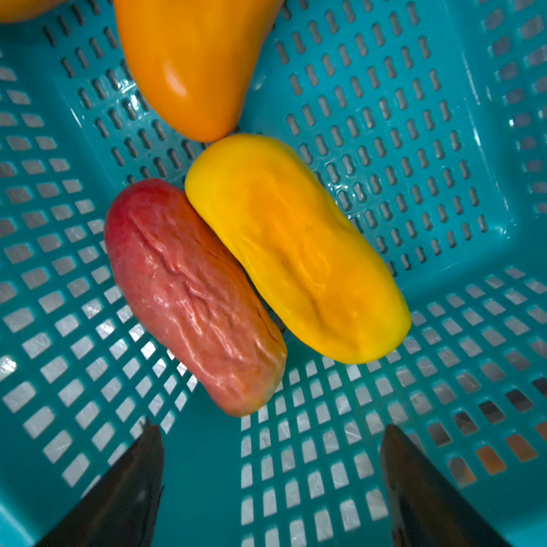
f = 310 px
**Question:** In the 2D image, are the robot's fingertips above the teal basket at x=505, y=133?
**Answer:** No.

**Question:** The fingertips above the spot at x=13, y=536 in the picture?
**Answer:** Yes.

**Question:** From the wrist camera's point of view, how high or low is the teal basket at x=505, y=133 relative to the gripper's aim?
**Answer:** 0.075 m up in the tool frame.

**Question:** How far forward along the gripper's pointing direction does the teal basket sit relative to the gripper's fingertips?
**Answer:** The teal basket is 0.100 m ahead.

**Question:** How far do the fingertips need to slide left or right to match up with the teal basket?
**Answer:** Should be 0.113 m to the right.

